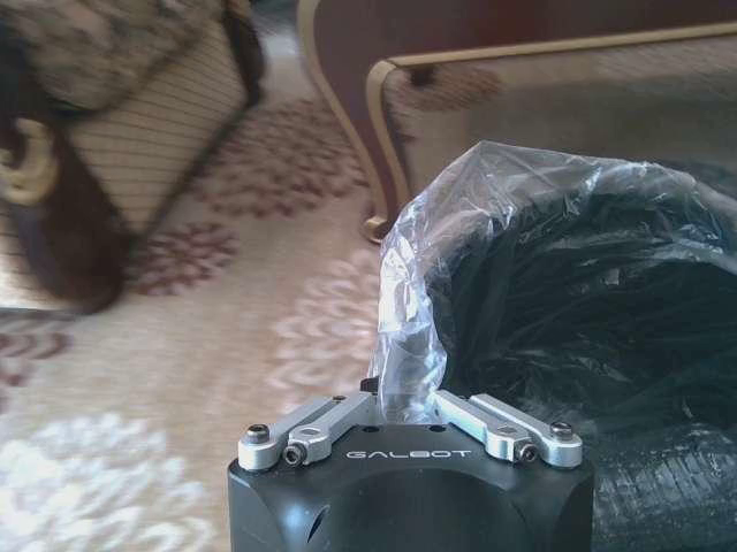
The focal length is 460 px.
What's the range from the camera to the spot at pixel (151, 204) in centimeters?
92.3
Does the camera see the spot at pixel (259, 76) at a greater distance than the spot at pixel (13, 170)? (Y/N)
Y
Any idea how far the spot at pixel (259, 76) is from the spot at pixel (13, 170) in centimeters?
87.9
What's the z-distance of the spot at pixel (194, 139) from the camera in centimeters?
106.8
